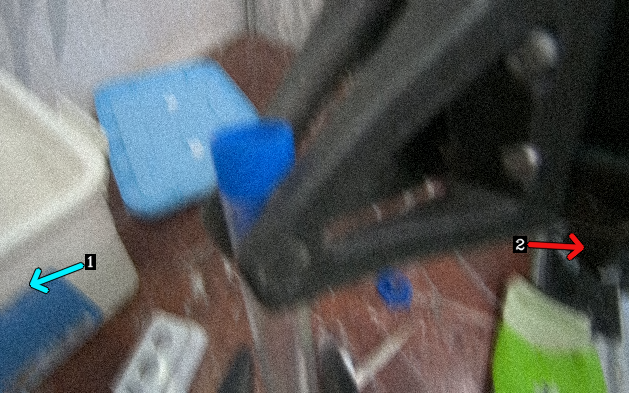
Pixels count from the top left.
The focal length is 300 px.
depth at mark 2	39.1 centimetres
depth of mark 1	20.3 centimetres
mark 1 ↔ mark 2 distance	56.4 centimetres
